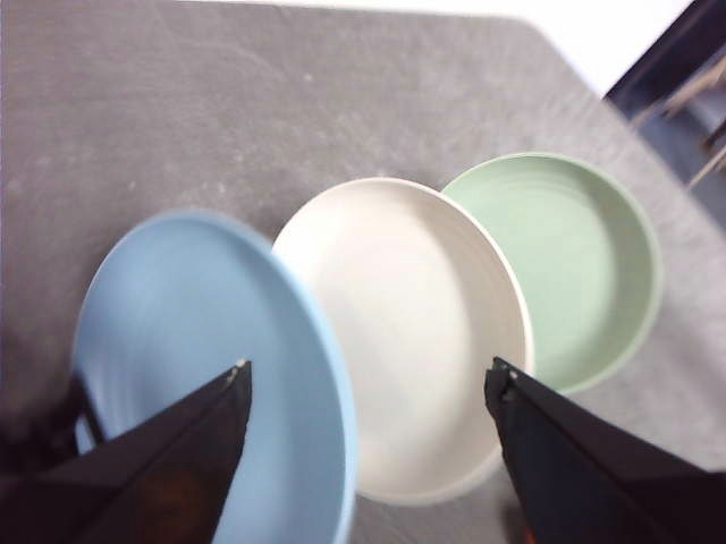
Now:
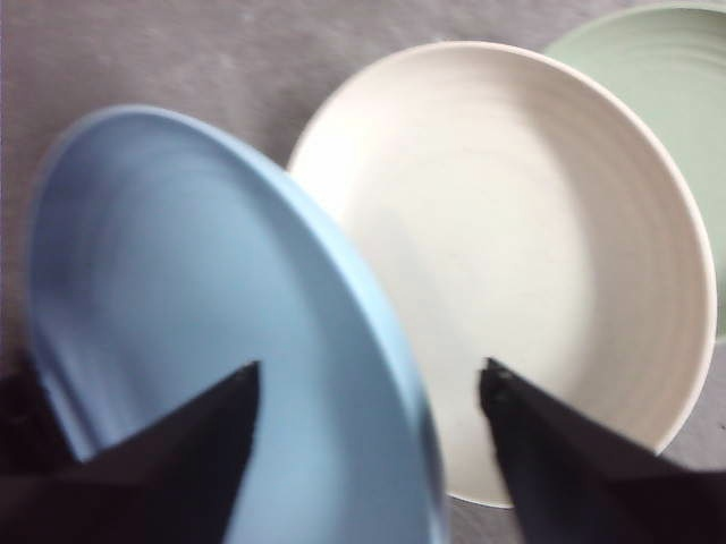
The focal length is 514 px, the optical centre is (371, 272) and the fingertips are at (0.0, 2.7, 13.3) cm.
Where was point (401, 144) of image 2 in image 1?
[345, 241]
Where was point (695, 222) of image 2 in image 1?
[520, 303]
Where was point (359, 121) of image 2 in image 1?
[316, 227]
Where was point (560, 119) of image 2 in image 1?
[445, 229]
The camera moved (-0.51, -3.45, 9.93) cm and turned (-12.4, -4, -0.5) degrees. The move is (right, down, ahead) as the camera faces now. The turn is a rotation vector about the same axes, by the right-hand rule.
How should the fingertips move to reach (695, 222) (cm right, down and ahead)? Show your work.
Same point in image 1: (520, 303)
Lens distortion: small
Without the rotation = (520, 303) rotated by (12.4, 4, 0.5) degrees = (562, 192)
Shift in x = 562 - 695 = -133 px
Pixels from centre = 562 - 371 = 191 px
Depth = (focal length × move right - pixels from centre × move ahead) / shift = (514 × (-0.51) - 191 × 9.93) / (-133) = (-262.14 - 1896.63) / (-133) = -2158.77 / (-133) = 16.2 cm
Right of the camera = (x - centre x) × depth / focal length = (695 - 371) × 16.2 / 514 = 10.2 cm
Down from the camera = (y - centre y) × depth / focal length = (222 - 272) × 16.2 / 514 = -1.6 cm
From the fingertips = (right, down, depth) - fingertips = (10.2, -1.6, 16.2) - (0.0, 2.7, 13.3) = (10.2, -4.3, 2.9) cm
If I closed now, would that point be between the fingertips? no
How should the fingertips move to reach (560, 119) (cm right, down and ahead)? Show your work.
Same point in image 1: (445, 229)
Lens distortion: small
Without the rotation = (445, 229) rotated by (12.4, 4, 0.5) degrees = (487, 113)
Shift in x = 487 - 560 = -73 px
Pixels from centre = 487 - 371 = 116 px
Depth = (focal length × move right - pixels from centre × move ahead) / shift = (514 × (-0.51) - 116 × 9.93) / (-73) = (-262.14 - 1151.88) / (-73) = -1414.02 / (-73) = 19.4 cm
Right of the camera = (x - centre x) × depth / focal length = (560 - 371) × 19.4 / 514 = 7.1 cm
Down from the camera = (y - centre y) × depth / focal length = (119 - 272) × 19.4 / 514 = -5.8 cm
From the fingertips = (right, down, depth) - fingertips = (7.1, -5.8, 19.4) - (0.0, 2.7, 13.3) = (7.1, -8.5, 6.1) cm
If I closed now, would that point be between the fingertips? no
